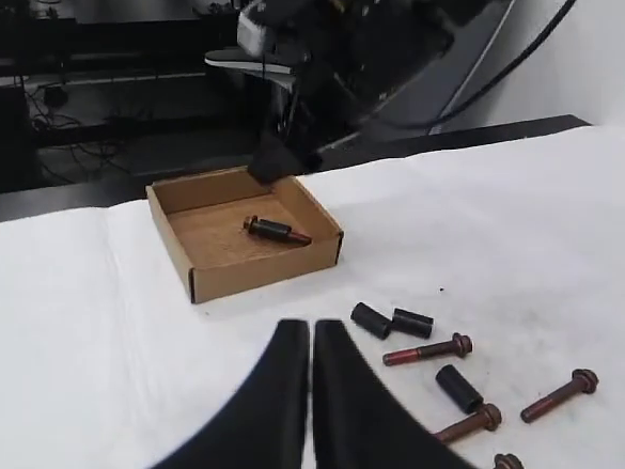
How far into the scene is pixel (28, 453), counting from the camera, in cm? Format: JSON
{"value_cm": 35}
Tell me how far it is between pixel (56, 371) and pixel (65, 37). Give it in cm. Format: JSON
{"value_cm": 104}
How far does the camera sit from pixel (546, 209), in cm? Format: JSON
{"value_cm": 64}
